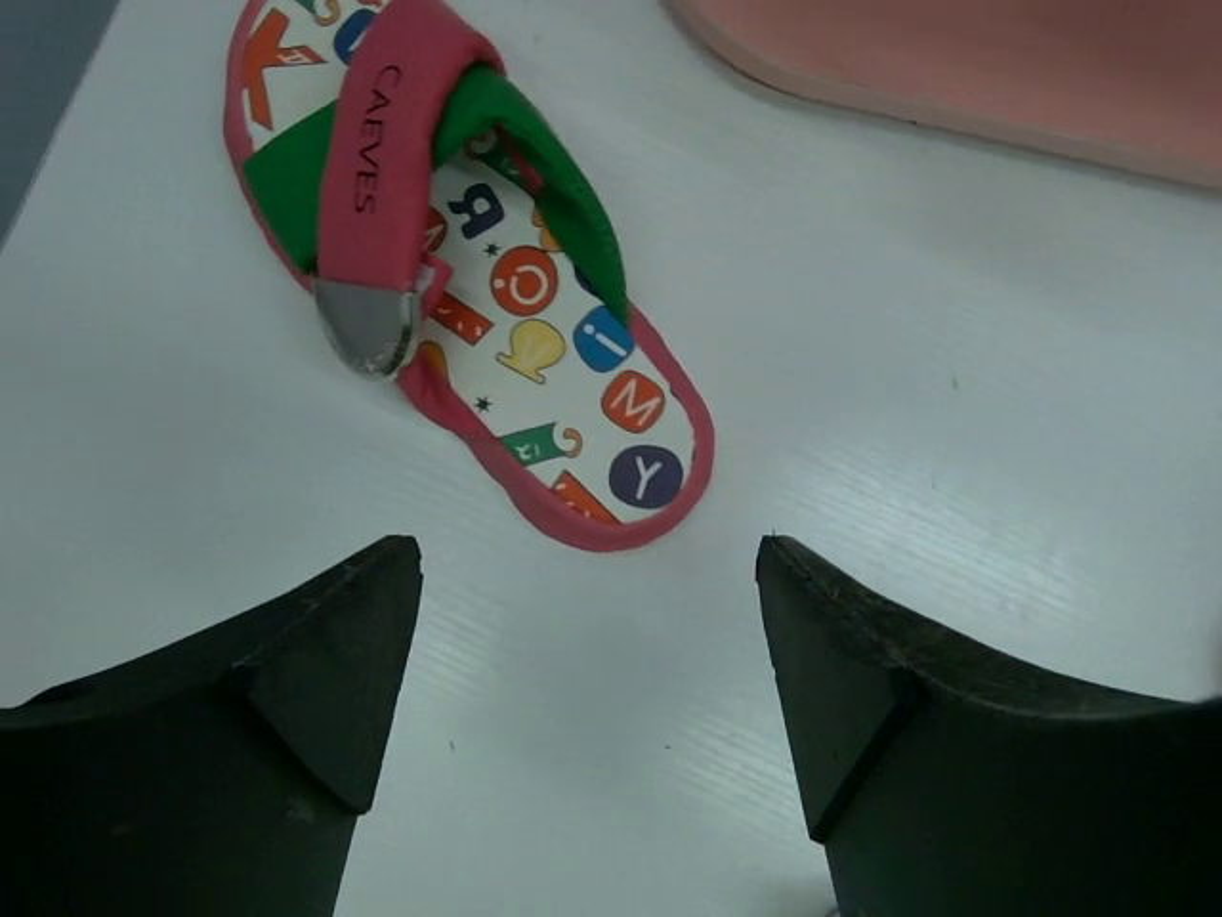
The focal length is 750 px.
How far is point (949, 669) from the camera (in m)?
0.080
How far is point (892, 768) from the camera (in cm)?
7.9
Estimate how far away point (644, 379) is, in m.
0.278
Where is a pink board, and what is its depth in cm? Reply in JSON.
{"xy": [1100, 81], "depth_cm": 29.1}
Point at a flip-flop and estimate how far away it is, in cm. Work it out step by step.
Pixel: (461, 297)
Edges: (334, 343), (588, 187)
Size in pixels = sqrt((588 - 334)^2 + (343 - 187)^2) = 298 px
Actual size ≈ 10.1 cm
Distance from the camera = focal length * actual size / size in pixels = 750 * 10.1 / 298 = 25.4 cm
